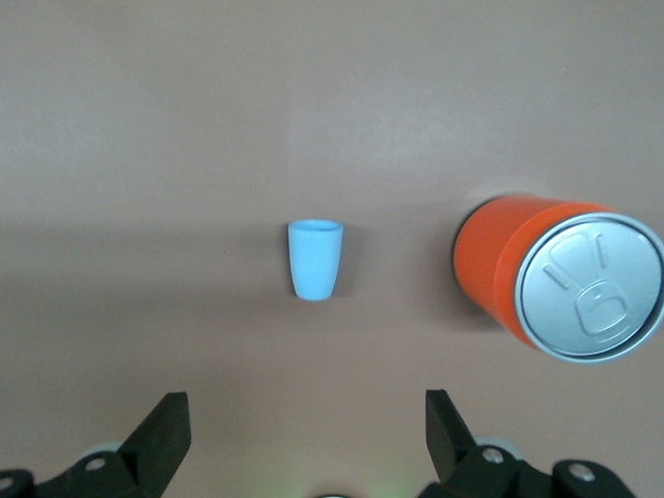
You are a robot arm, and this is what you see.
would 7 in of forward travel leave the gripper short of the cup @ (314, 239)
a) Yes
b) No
a

